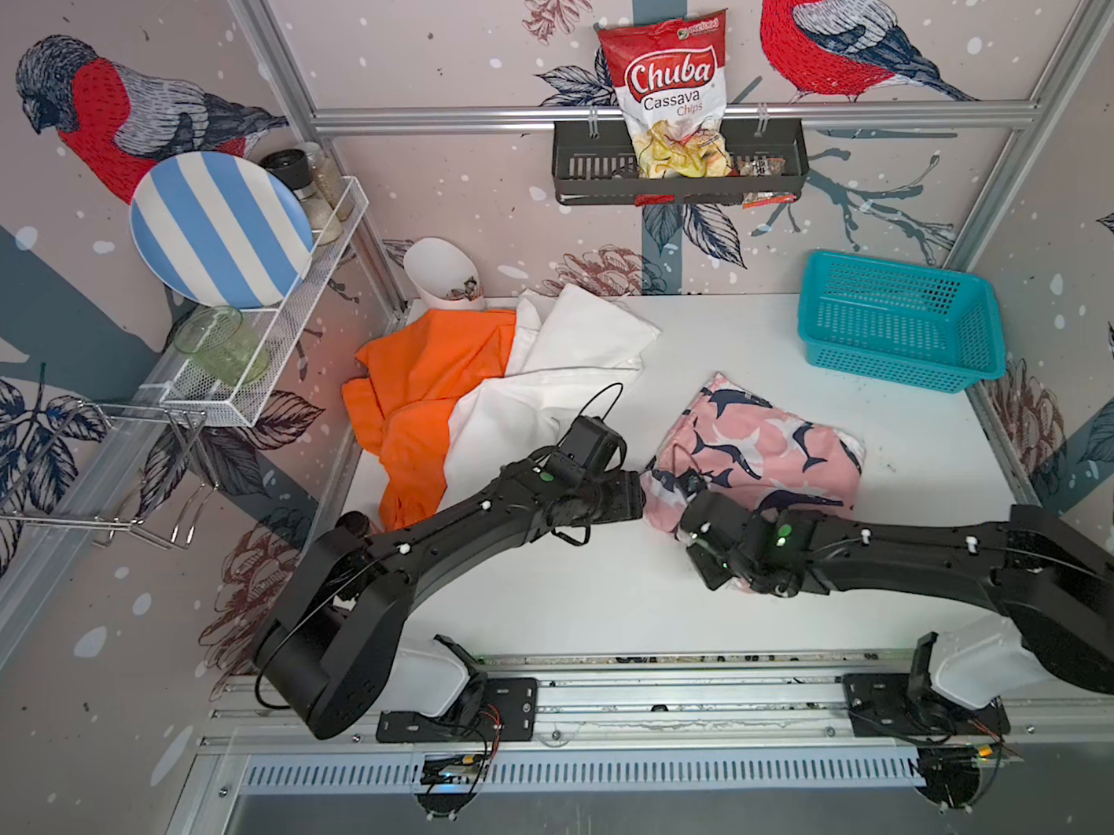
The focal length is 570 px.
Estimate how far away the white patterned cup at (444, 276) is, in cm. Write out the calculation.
Actual span ~ 12.1 cm
Edges: (422, 298), (465, 255)
Apparent span = sqrt((465 - 422)**2 + (298 - 255)**2) = 61 px
Distance from the camera = focal length * actual span / apparent span = 570 * 12.1 / 61 = 113.1 cm
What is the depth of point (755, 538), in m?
0.652
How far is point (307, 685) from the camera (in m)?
0.418
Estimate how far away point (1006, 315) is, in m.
1.068
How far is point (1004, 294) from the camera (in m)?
1.091
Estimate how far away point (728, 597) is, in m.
0.847
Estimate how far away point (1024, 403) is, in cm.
102.6
